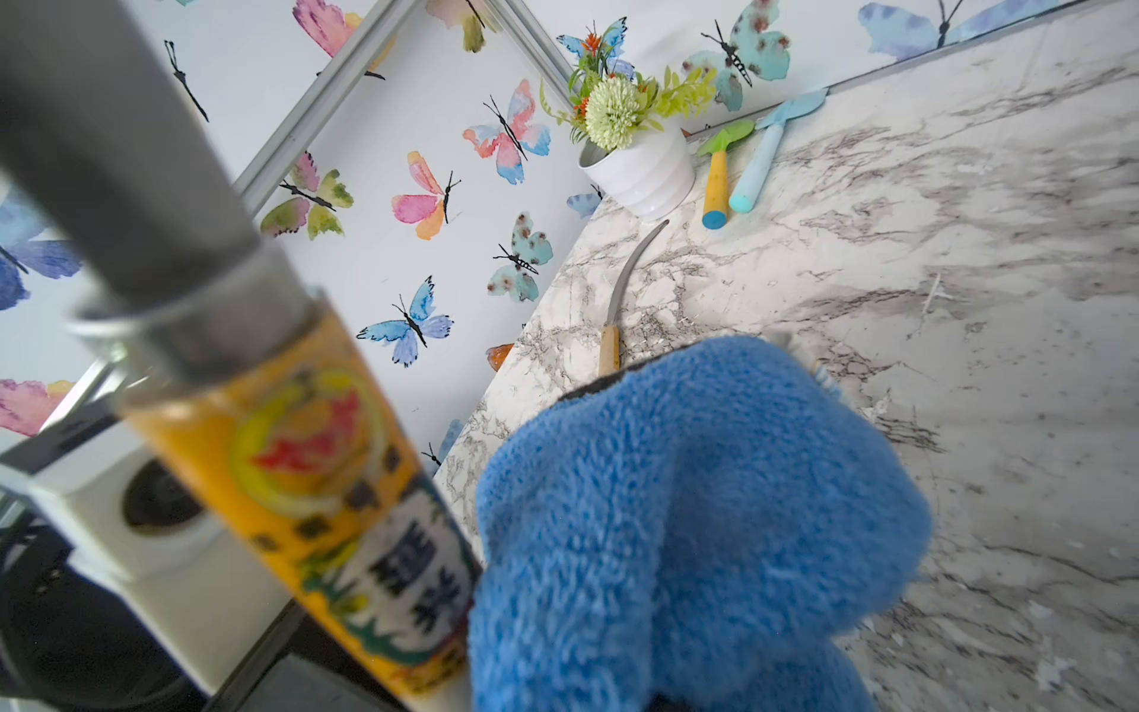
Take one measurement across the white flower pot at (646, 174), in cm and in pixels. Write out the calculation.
True size ≈ 12.0 cm
Edge pixels: (599, 185), (692, 164)
Size in pixels = √((692 - 599)² + (185 - 164)²) = 95 px
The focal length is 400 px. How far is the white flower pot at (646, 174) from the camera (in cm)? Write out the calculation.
Depth = focal length · true size / size in pixels = 400 · 12.0 / 95 = 50.5 cm
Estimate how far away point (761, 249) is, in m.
0.39
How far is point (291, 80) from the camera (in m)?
0.52
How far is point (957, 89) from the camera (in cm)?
32.2
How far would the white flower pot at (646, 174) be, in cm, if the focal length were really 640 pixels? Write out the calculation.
Depth = focal length · true size / size in pixels = 640 · 12.0 / 95 = 80.8 cm
